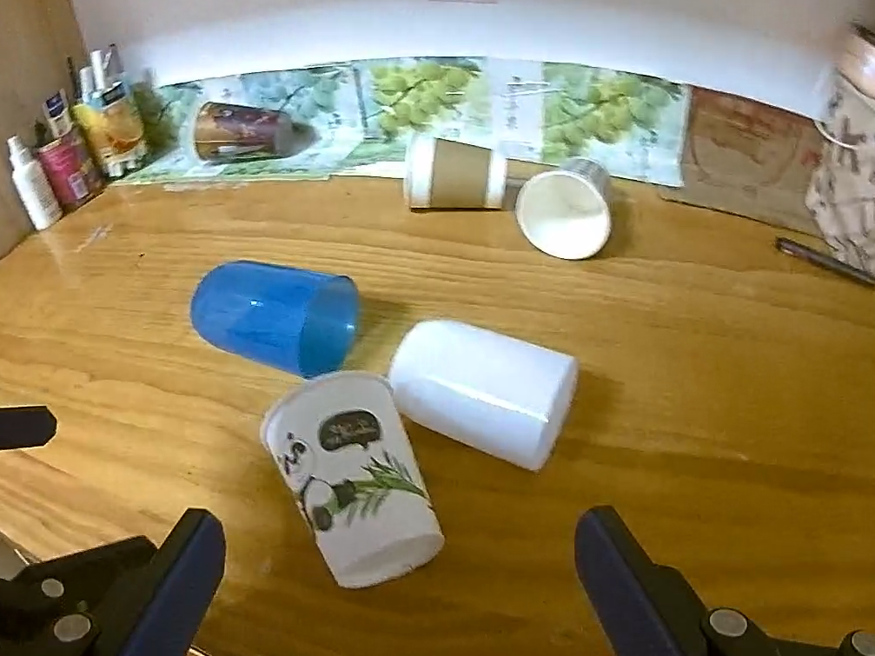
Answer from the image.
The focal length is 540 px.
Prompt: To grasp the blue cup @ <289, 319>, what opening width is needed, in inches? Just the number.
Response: 2.5

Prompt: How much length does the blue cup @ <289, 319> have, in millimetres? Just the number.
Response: 112

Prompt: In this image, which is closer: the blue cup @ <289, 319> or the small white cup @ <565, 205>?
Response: blue cup

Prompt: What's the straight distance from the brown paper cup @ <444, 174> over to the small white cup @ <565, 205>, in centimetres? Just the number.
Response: 10.7

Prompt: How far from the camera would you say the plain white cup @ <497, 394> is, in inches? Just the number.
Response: 10.1

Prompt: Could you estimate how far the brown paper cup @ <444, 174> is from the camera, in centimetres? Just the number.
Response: 42.7

